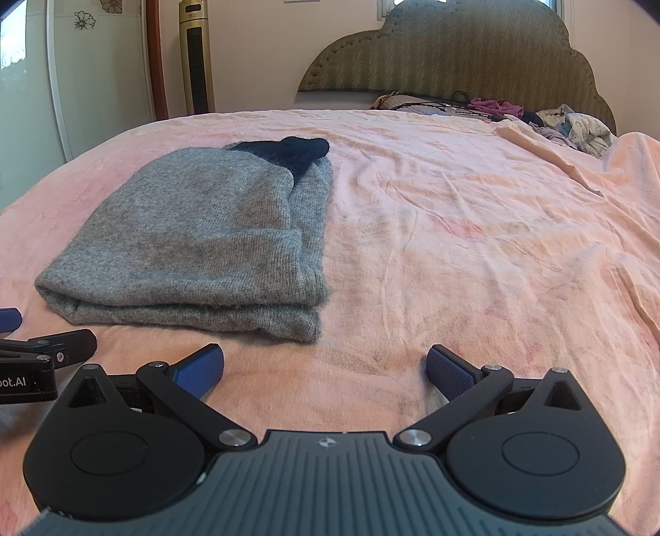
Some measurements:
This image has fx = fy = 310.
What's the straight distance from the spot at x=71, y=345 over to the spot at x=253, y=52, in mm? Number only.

1517

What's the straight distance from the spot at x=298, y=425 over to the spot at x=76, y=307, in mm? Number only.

162

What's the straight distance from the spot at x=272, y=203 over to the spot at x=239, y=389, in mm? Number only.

117

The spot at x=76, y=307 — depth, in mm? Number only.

151

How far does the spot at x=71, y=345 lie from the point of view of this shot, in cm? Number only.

10.8

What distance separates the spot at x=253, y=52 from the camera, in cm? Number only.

113.5

